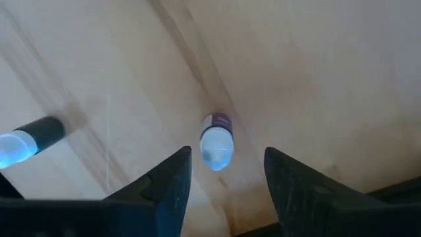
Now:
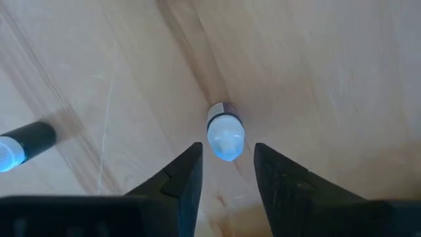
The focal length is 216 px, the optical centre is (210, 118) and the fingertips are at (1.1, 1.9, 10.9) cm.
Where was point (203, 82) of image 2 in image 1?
[199, 75]
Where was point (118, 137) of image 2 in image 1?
[121, 128]
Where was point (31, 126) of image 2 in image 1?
[42, 120]
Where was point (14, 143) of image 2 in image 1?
[27, 136]
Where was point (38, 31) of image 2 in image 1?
[37, 29]
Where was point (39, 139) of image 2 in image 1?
[49, 132]
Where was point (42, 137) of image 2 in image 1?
[52, 130]
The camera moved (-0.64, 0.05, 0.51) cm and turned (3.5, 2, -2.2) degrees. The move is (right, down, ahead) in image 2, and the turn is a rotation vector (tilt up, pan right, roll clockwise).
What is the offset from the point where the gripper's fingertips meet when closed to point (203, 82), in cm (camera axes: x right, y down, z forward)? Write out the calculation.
Match in image 1: (199, 75)
Lens distortion: small
Without the rotation = (199, 75) rotated by (-3.5, -2, 2.2) degrees = (193, 88)
Shift in x = 193 - 203 = -10 px
Pixels from centre = 193 - 210 = -17 px
Depth = (focal length · move right - pixels from centre · move ahead) / shift = (216 · (-0.64) - (-17) · 0.51) / (-10) = (-138.24 - (-8.67)) / (-10) = -129.57 / (-10) = 13.0 cm
Right of the camera = (x - centre x) · depth / focal length = (203 - 210) · 13.0 / 216 = -0.4 cm
Down from the camera = (y - centre y) · depth / focal length = (82 - 118) · 13.0 / 216 = -2.2 cm
Offset = (right, down, depth) - fingertips = (-0.4, -2.2, 13.0) - (1.1, 1.9, 10.9) = (-1.5, -4.1, 2.1) cm
Would closing now pinch that exact spot? no
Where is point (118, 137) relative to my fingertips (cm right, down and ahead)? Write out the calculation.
Match in image 1: (121, 128)
Lens distortion: small
Without the rotation = (121, 128) rotated by (-3.5, -2, 2.2) degrees = (111, 138)
Shift in x = 111 - 118 = -7 px, too small to triangulate
Depth ≈ 13.6 cm
Right of the camera = (x - centre x) · depth / focal length = (118 - 210) · 13.6 / 216 = -5.8 cm
Down from the camera = (y - centre y) · depth / focal length = (137 - 118) · 13.6 / 216 = 1.2 cm
Offset = (right, down, depth) - fingertips = (-5.8, 1.2, 13.6) - (1.1, 1.9, 10.9) = (-6.9, -0.7, 2.7) cm
Would closing now pinch that exact spot? no
